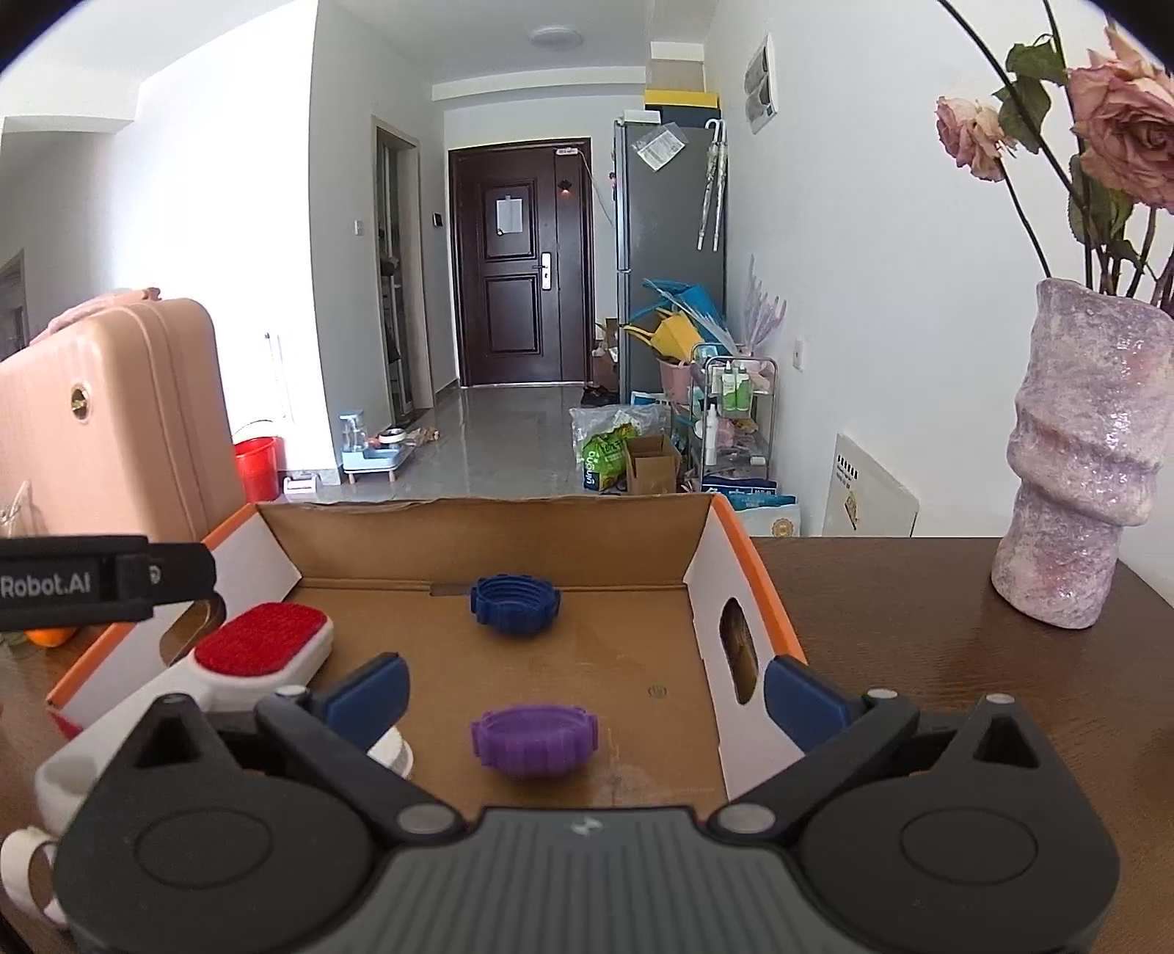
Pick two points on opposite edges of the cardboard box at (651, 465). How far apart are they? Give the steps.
True size ≈ 21.0 cm
Edges: (626, 467), (680, 463)
Size in pixels = sqrt((680 - 626)^2 + (467 - 463)^2) = 54 px
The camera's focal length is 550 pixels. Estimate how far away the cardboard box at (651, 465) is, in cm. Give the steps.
Distance from the camera = focal length * true size / size in pixels = 550 * 21.0 / 54 = 213.9 cm
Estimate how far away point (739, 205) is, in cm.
211.9
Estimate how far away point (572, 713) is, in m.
0.239
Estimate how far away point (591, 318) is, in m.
4.288
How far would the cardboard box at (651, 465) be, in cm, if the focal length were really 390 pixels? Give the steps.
Distance from the camera = focal length * true size / size in pixels = 390 * 21.0 / 54 = 151.7 cm
